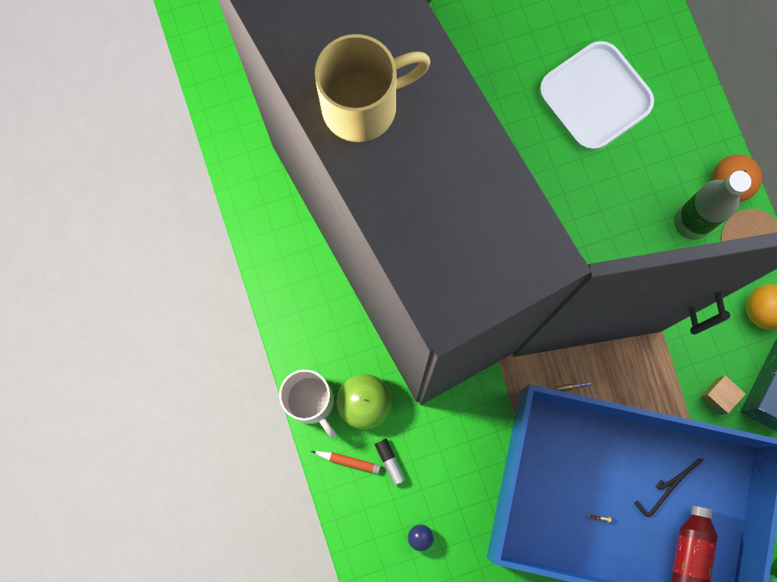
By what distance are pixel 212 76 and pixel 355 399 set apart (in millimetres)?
600

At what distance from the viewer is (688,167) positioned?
65.51 inches

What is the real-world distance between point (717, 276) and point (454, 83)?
358 mm

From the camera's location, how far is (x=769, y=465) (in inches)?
59.16

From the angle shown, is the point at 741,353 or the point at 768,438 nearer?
the point at 768,438

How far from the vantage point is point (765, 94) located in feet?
6.23

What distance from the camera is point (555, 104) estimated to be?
1.68 m

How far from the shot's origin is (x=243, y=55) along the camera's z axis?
1239mm

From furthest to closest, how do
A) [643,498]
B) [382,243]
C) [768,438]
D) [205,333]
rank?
1. [205,333]
2. [643,498]
3. [768,438]
4. [382,243]

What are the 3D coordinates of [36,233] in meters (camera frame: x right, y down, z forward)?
(-0.848, -0.138, 2.457)

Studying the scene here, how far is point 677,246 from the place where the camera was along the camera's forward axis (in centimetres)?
164.1

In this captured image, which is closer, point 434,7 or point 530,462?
point 530,462

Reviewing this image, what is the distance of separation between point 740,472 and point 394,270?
0.86 m

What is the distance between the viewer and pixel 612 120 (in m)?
1.68

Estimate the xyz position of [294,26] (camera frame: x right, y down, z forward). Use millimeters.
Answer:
(-94, -262, 1013)

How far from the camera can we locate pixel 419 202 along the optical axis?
0.98m

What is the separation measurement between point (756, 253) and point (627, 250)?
25.69 inches
